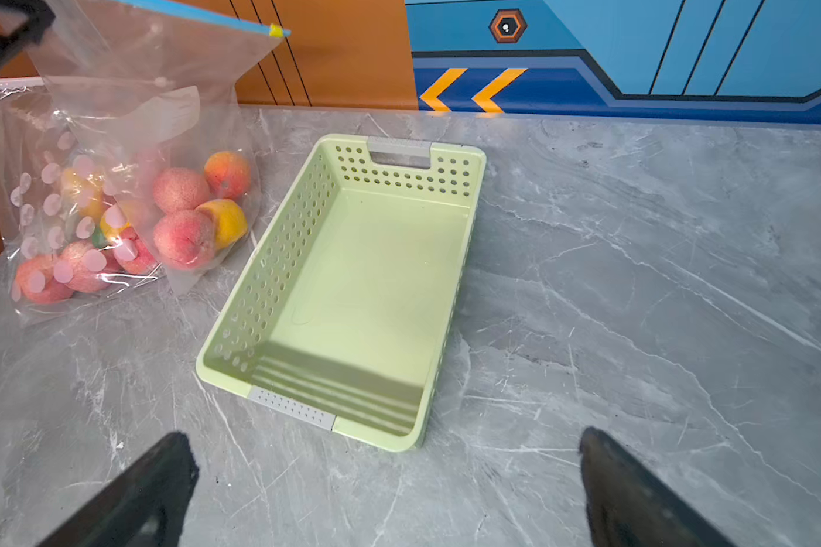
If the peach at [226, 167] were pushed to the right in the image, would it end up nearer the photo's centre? yes
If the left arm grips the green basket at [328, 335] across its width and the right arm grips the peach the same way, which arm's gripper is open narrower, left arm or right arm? right arm
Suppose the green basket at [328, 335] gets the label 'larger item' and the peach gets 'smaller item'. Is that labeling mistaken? no
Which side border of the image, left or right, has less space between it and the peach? left
